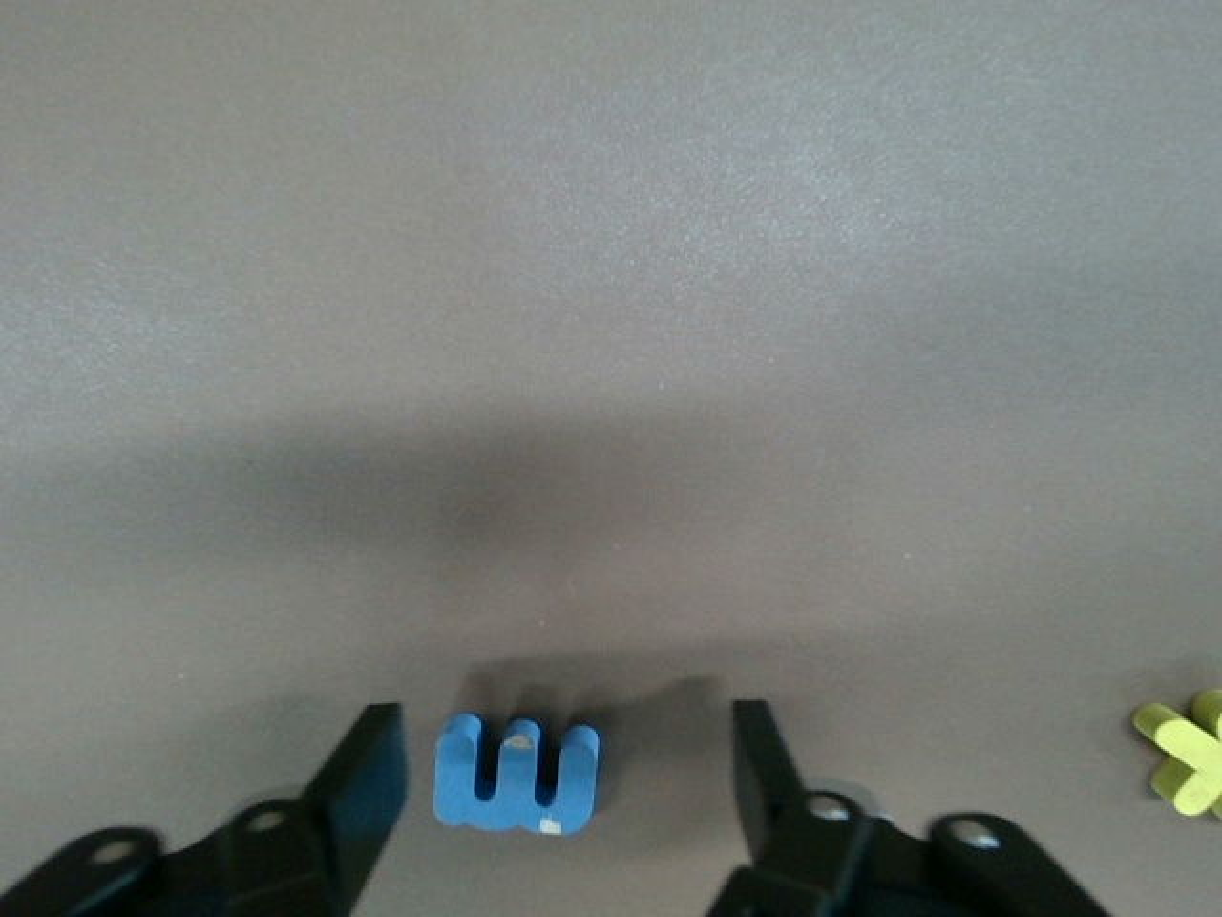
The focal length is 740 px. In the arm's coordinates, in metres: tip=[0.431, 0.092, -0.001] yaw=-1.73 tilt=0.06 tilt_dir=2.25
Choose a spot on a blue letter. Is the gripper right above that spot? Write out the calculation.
Blue letter: pixel (516, 774)
Going straight down, the gripper lands at: (567, 725)
Error right in the image ≈ -0.012 m
Error up in the image ≈ -0.009 m
Image right, in the arm's axes = (cos(yaw), sin(yaw)) = (cos(-1.73), sin(-1.73)) = (-0.159, -0.987)
Image up, in the arm's axes = (-sin(yaw), cos(yaw)) = (0.987, -0.159)
Move = error right × image right + error up × image up = -0.012 × (-0.159, -0.987) + (-0.009) × (0.987, -0.159) = (-0.007, 0.013) m
Target = tip + move = (0.431, 0.092) + (-0.007, 0.013) = (0.424, 0.105) m
Length of the move = √((-0.007)² + 0.013²) = 0.015 m
Lined up (within 0.02 m)? 0.015 < 0.02, so yes
